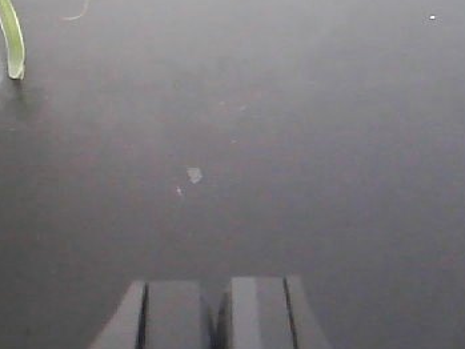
### How far is the bare black bench at [402, 133] from me, looking through this camera?
(A) 0.266 meters
(B) 0.175 meters
(C) 0.615 meters
(D) 0.404 meters
D

### what's the real distance the green plant at [7, 24] to the bare black bench at [402, 133]
(A) 0.300 meters
(B) 0.157 meters
(C) 0.082 meters
(D) 0.043 meters
A

### Depth of the green plant at [7, 24] from the viewer?
(A) 0.974 meters
(B) 0.489 meters
B

### Depth estimate for point [168, 280], please.
(A) 0.176 meters
(B) 0.311 meters
B

### how far away is point [103, 247] from the camera in this shot
(A) 0.330 meters
(B) 0.474 meters
A

